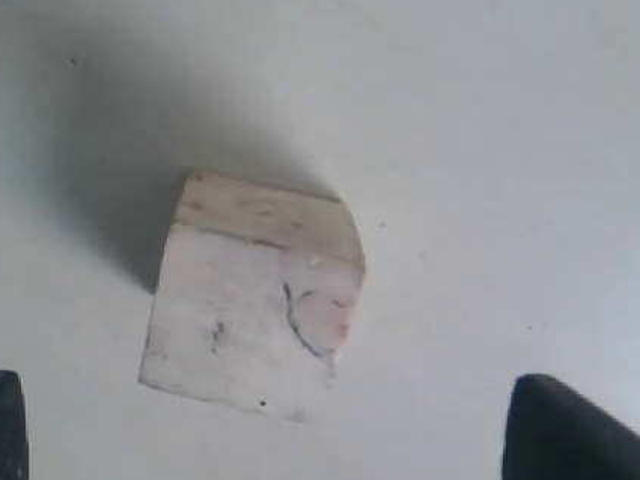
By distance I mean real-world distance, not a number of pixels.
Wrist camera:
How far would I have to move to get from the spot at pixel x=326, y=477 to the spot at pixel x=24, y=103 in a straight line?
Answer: Roughly 13.6 centimetres.
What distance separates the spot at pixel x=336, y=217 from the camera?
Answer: Its depth is about 17.6 centimetres.
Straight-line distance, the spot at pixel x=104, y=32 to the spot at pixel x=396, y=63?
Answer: Just about 6.9 centimetres.
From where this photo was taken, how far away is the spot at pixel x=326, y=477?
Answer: About 22.4 centimetres.
